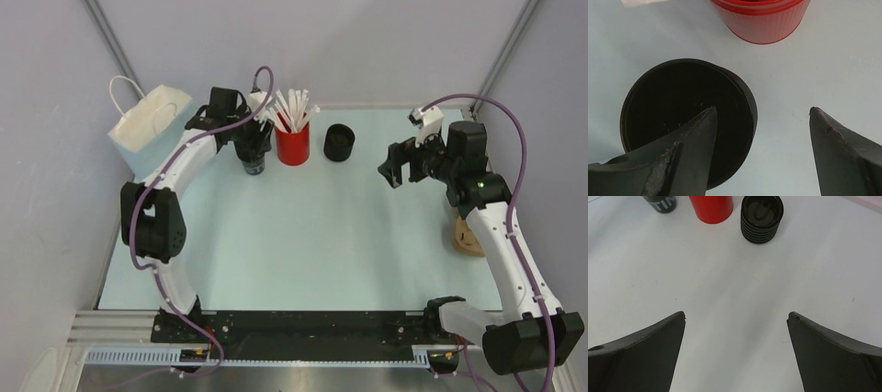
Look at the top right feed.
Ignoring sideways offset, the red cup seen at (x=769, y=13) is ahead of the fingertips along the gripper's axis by 6.8 cm.
